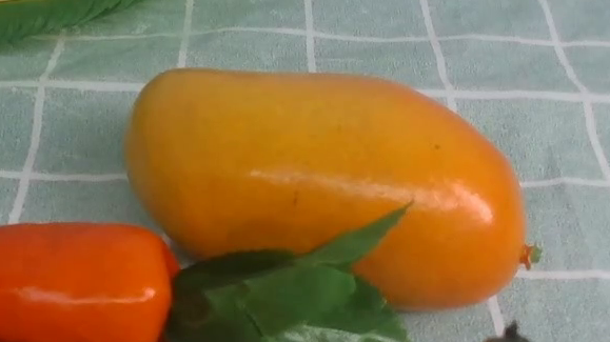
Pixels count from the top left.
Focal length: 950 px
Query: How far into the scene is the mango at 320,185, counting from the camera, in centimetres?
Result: about 25.1 centimetres
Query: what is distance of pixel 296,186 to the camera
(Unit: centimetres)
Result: about 25.1 centimetres
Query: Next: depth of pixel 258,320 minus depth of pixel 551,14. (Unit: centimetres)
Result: about -16.5 centimetres
